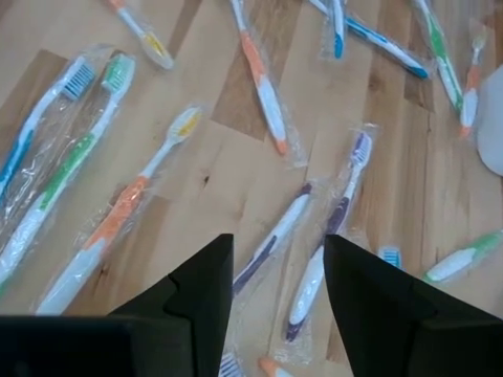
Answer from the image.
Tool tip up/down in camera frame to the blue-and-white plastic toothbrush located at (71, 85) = up
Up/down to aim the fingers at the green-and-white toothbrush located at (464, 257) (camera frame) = down
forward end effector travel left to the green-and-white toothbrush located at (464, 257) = 6 inches
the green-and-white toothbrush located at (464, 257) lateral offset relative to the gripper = right 7 inches
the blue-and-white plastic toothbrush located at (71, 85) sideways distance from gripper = left 5 inches
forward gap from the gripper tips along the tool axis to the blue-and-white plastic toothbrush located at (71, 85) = 6 inches
